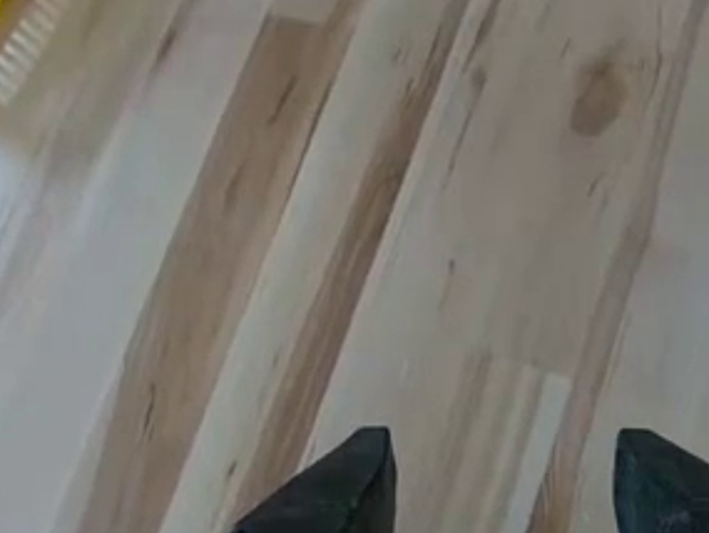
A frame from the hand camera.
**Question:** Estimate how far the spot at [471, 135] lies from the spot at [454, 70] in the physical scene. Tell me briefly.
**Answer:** Somewhere around 31 mm.

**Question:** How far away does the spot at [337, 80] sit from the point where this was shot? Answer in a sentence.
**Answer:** The camera is 350 mm from the spot at [337, 80].

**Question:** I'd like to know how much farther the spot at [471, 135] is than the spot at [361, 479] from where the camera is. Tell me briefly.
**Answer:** 239 mm, approximately.

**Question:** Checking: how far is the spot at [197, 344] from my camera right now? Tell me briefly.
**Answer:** About 330 mm from the camera.

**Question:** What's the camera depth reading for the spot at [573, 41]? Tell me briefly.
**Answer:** Depth: 324 mm.

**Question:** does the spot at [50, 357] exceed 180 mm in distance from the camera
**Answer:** Yes

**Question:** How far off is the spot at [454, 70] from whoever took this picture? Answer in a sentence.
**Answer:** Its depth is about 335 mm.

